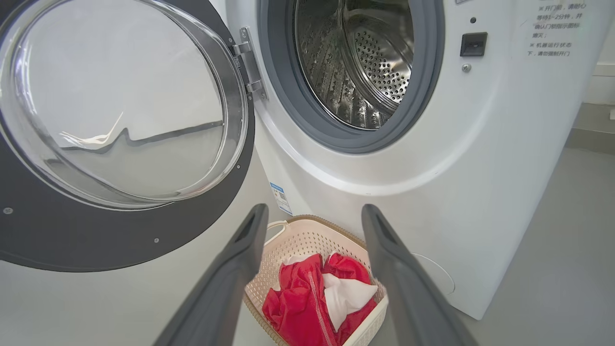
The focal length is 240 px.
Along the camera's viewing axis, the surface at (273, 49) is eighteen inches out.
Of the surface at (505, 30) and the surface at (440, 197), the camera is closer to the surface at (505, 30).
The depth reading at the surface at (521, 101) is nine inches.
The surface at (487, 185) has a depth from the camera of eleven inches.
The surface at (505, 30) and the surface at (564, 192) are twenty-nine inches apart.
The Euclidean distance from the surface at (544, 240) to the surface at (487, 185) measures nineteen inches.
